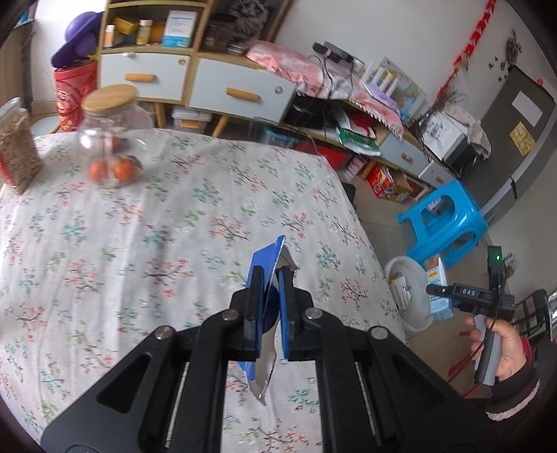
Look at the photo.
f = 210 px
Operator: Find the distance between the spot at pixel [202, 286] and the camera. (in cm) Reply in plain English.
Robot: From where the picture was taken, the spot at pixel [202, 286] is about 23.7 cm away.
Operator: How far from the camera would you say the spot at pixel [391, 171] is, in cm? Reply in plain English.
Robot: The spot at pixel [391, 171] has a depth from the camera of 115.7 cm.
Operator: Measure how far the spot at pixel [391, 171] and the spot at pixel [392, 90] are from each other. (in cm) Reply in plain English.
Robot: Measured point to point, the spot at pixel [391, 171] and the spot at pixel [392, 90] are 50.3 cm apart.
Operator: The spot at pixel [168, 48] is how far from the spot at pixel [207, 200], in cm? Reply in plain English.
Robot: As the crow flies, the spot at pixel [207, 200] to the spot at pixel [168, 48] is 63.9 cm.
